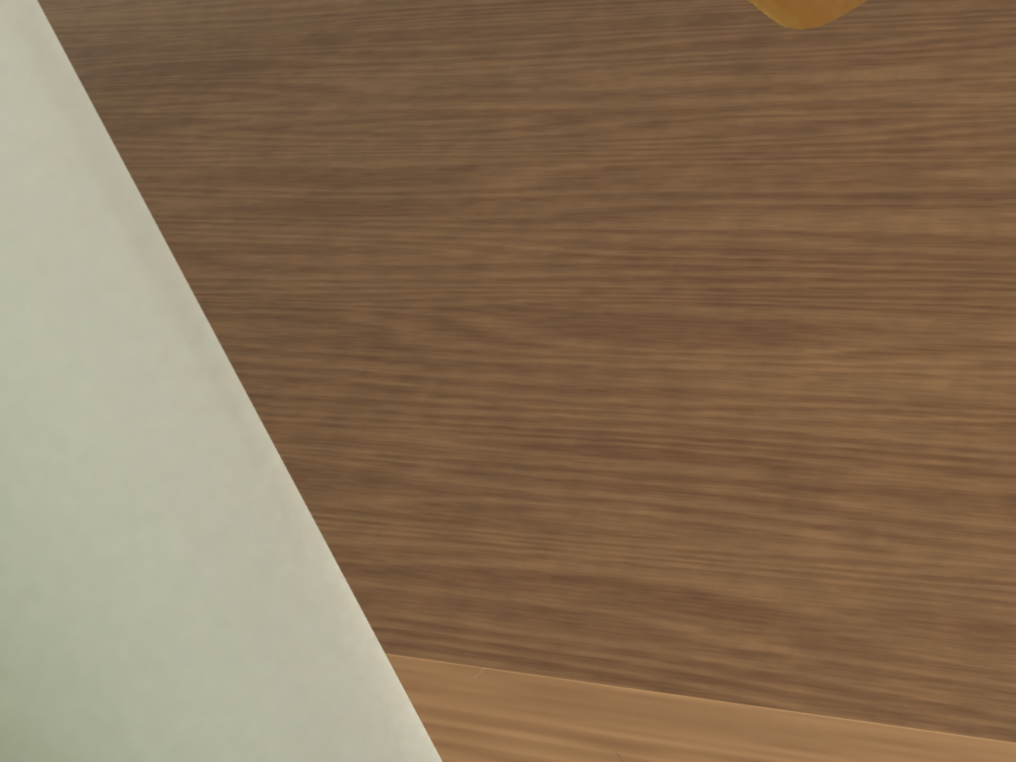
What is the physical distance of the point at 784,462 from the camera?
1.915 meters

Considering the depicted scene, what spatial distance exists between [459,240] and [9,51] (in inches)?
87.60

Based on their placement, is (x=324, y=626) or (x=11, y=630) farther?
(x=324, y=626)

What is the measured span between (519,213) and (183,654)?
2.207 meters

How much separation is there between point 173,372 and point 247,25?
2.945 metres

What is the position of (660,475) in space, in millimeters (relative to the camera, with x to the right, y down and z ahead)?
(167, 103, 1958)

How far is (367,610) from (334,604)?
5.643 feet

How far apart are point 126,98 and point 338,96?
432mm

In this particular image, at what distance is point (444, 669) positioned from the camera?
2.241ft

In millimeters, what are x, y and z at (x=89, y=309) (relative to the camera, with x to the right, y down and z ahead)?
(-45, -8, 192)

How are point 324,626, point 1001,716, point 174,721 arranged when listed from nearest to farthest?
point 174,721
point 324,626
point 1001,716

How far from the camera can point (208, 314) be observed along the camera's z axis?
2.454 metres

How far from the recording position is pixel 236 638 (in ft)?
0.719

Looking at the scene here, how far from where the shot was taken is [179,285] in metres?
0.216

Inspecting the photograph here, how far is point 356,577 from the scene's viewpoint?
6.519ft

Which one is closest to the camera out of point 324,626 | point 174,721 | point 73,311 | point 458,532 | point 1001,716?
point 73,311

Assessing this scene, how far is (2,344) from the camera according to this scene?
0.603ft

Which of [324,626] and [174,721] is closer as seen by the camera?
[174,721]

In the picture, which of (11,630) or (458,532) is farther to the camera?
(458,532)

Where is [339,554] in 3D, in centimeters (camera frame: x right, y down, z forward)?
(-19.1, 19.6, 202.3)

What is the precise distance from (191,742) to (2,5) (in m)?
0.091

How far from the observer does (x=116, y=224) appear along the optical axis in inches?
7.76

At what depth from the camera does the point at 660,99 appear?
250.3 centimetres
